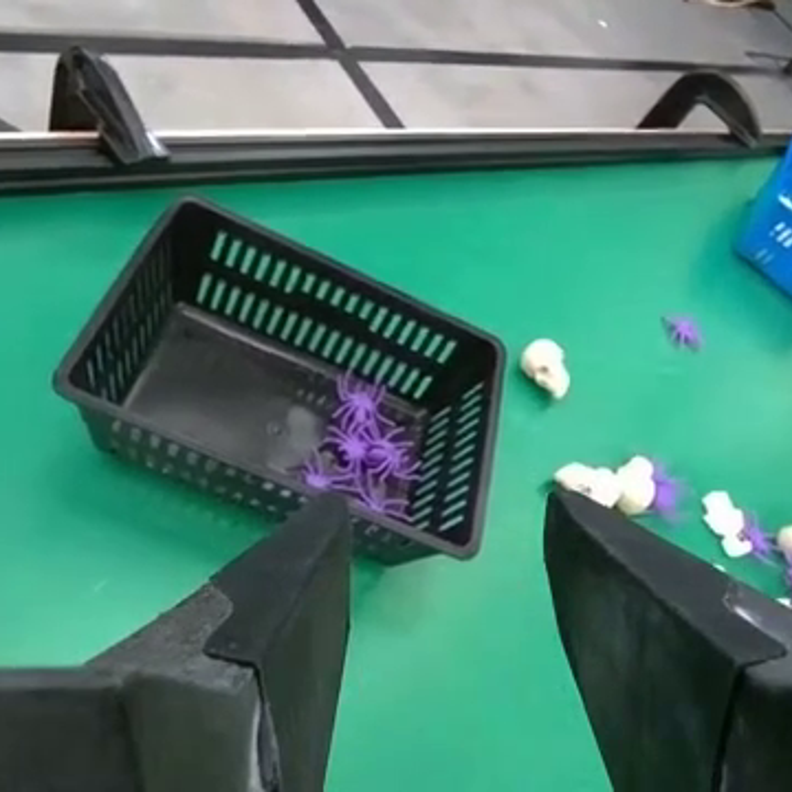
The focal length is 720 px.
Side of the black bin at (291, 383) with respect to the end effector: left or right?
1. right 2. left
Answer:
2
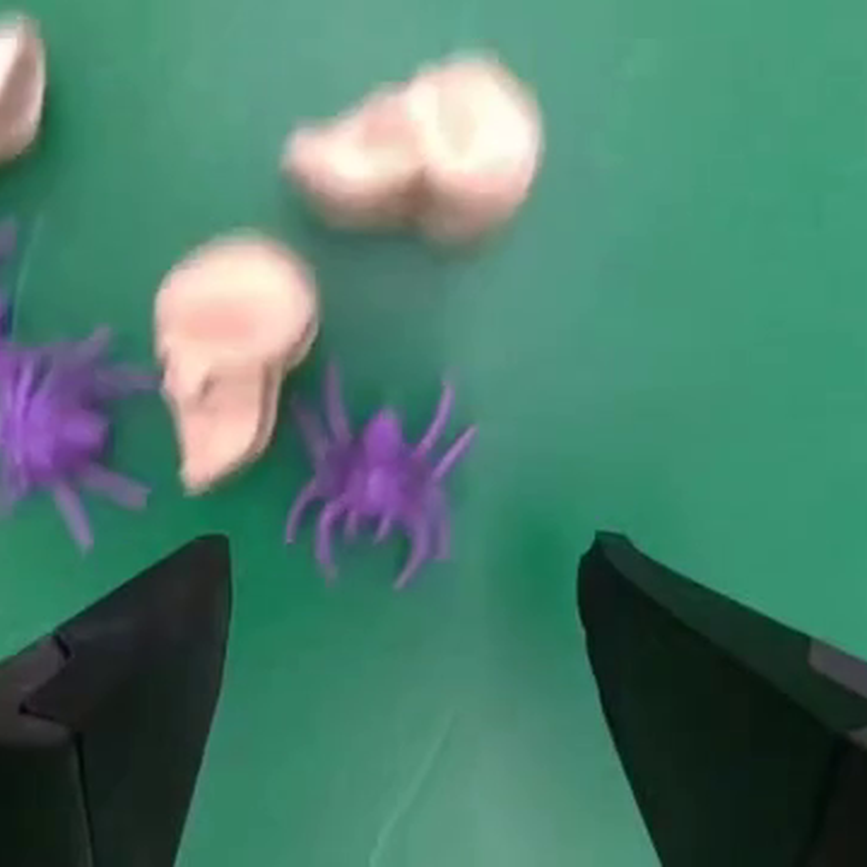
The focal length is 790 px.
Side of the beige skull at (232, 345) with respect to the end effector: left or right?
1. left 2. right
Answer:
1
